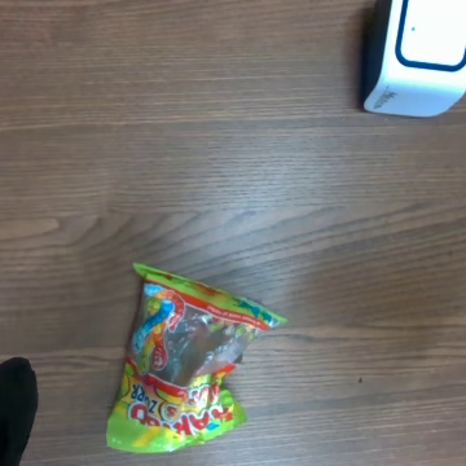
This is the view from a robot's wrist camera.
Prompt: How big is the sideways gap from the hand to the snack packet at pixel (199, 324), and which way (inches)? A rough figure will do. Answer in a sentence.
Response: The left/right gap between the gripper fingers and the snack packet at pixel (199, 324) measures 2 inches to the left.

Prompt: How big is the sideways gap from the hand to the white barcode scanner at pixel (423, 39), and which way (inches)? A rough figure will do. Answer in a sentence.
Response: The left/right gap between the gripper fingers and the white barcode scanner at pixel (423, 39) measures 6 inches to the right.

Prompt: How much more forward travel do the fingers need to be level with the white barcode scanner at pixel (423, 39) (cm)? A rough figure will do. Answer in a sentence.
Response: The approach depth from the fingertips to the white barcode scanner at pixel (423, 39) is about 35 centimeters.

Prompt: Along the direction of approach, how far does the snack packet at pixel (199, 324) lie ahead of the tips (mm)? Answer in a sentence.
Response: Looking down the gripper's axis, the fingertips are behind the snack packet at pixel (199, 324) by 226 millimeters.

